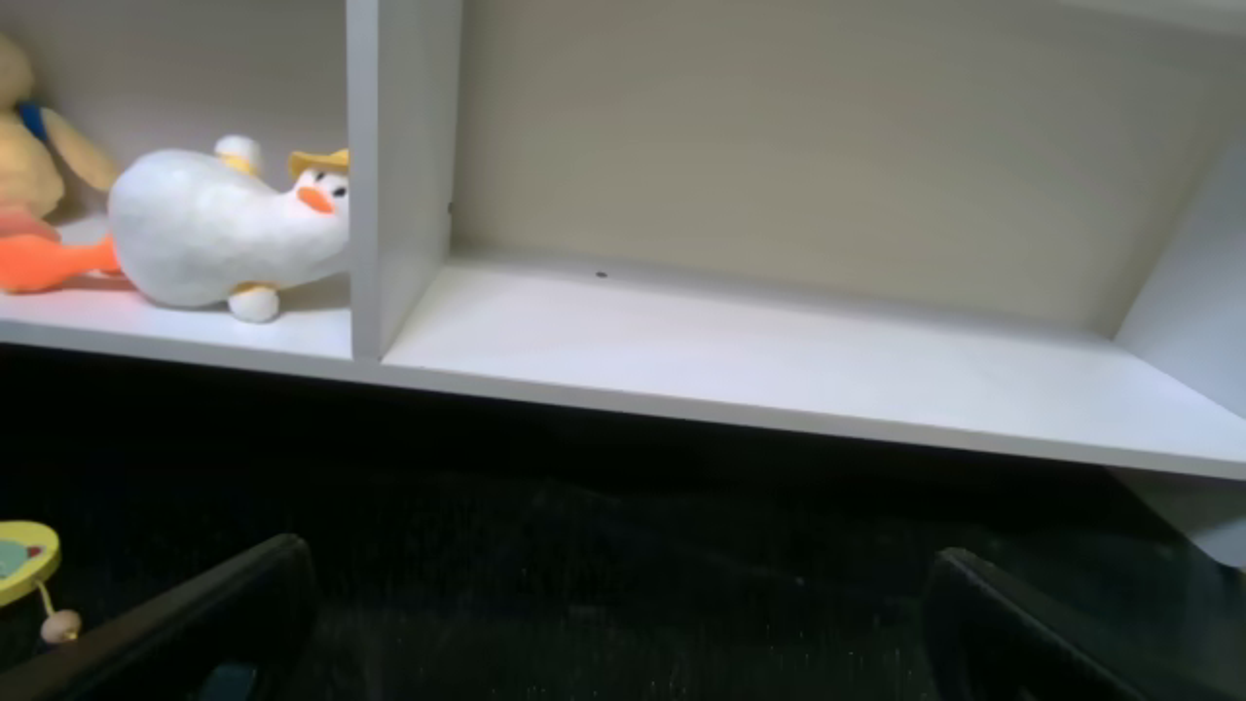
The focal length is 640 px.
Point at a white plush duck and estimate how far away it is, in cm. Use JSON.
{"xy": [219, 228], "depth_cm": 31.6}
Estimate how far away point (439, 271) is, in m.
0.46
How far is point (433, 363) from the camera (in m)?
0.33
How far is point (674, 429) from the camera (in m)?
0.45
